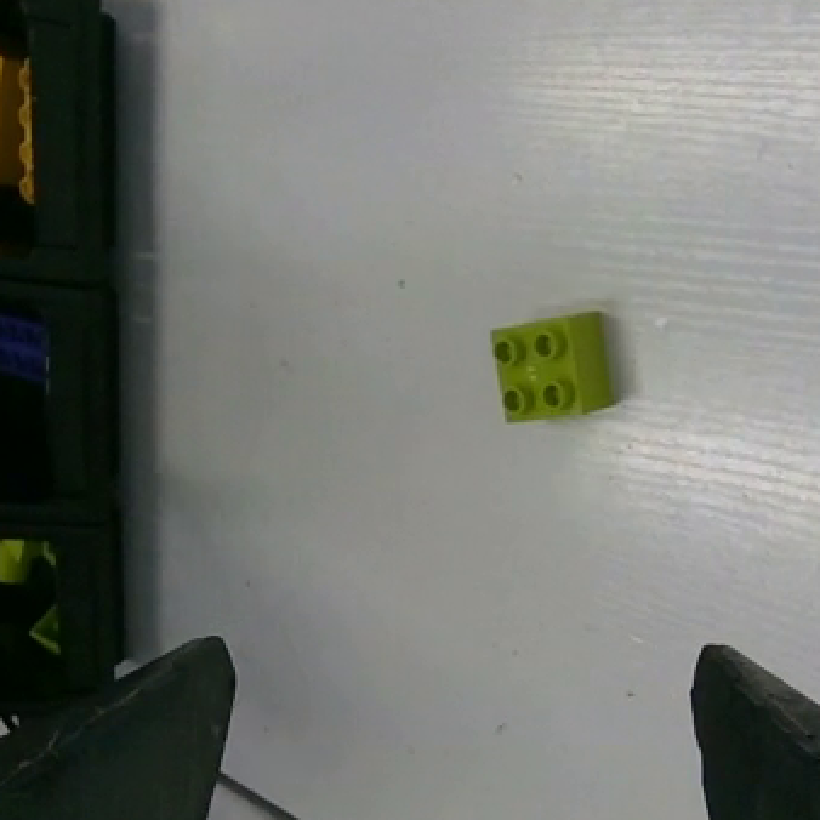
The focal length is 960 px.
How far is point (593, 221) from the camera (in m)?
0.303
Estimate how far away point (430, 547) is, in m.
0.386
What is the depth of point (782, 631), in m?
0.302
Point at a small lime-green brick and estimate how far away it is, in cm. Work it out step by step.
Pixel: (551, 362)
Edges: (497, 377), (605, 360)
Apparent span = √((605 - 497)² + (377 - 360)²) = 109 px
Actual span ≈ 3.6 cm
Depth = focal length × actual span / apparent span = 960 × 3.6 / 109 = 31.7 cm
